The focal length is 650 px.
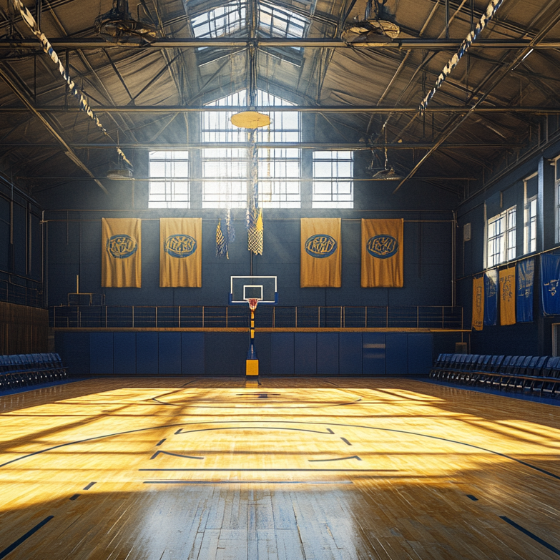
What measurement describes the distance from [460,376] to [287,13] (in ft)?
41.8

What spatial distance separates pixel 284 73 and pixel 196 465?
19713 mm

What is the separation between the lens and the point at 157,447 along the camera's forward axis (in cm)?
806

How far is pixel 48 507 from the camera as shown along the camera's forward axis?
505 cm

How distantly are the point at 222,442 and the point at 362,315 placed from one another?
17.6 m

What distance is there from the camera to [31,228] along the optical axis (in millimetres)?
24534

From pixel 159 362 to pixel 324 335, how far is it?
6.39m

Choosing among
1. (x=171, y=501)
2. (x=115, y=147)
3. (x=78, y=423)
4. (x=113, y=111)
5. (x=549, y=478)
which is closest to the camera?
(x=171, y=501)

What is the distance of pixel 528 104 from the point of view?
18.3 meters

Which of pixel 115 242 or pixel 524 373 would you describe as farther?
pixel 115 242

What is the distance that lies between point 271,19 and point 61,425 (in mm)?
15663

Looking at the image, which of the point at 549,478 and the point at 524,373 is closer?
the point at 549,478

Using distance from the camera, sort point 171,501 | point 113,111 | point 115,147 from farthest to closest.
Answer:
point 115,147
point 113,111
point 171,501

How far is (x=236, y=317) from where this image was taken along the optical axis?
25311mm

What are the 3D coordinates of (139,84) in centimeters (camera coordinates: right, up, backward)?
(-452, 629, -2043)

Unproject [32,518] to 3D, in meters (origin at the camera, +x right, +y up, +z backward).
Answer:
(-1.83, -1.76, -4.75)

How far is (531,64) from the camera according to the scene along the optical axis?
16101mm

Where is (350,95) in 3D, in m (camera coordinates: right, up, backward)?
(2.43, 6.34, -22.17)

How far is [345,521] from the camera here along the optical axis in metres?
4.79

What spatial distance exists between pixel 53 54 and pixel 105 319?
14324mm

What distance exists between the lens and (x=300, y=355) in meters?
24.9

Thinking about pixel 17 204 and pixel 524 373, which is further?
pixel 17 204

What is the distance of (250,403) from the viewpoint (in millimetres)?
14052
